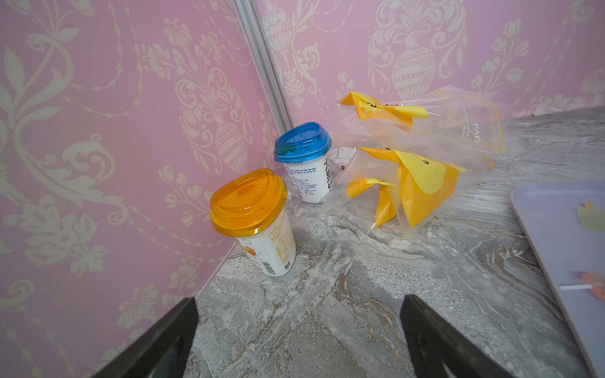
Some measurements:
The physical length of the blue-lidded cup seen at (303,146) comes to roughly 11.5 cm.
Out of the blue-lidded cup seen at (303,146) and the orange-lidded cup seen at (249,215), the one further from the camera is the blue-lidded cup.
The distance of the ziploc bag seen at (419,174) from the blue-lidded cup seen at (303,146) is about 15.7 cm.
